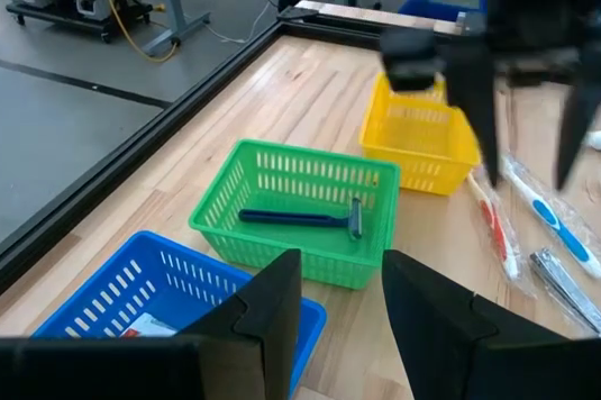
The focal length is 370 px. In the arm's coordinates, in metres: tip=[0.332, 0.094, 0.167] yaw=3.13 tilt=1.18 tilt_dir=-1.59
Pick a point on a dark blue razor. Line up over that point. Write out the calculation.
Dark blue razor: at (302, 219)
Spot straight below the gripper: below the image
Error right in the image ~ -0.016 m
Error up in the image ~ 0.173 m
Image right, in the arm's axes = (cos(yaw), sin(yaw)) = (cos(3.13), sin(3.13)) = (-1.000, 0.012)
Image up, in the arm's axes = (-sin(yaw), cos(yaw)) = (-0.012, -1.000)
Move = error right * image right + error up * image up = -0.016 * (-1.000, 0.012) + 0.173 * (-0.012, -1.000) = (0.014, -0.173) m
Target = tip + move = (0.332, 0.094) + (0.014, -0.173) = (0.346, -0.079) m
Length of the move = sqrt(0.014**2 + (-0.173)**2) = 0.174 m
Lined up before the move (within 0.02 m)? 0.174 >= 0.02, so no
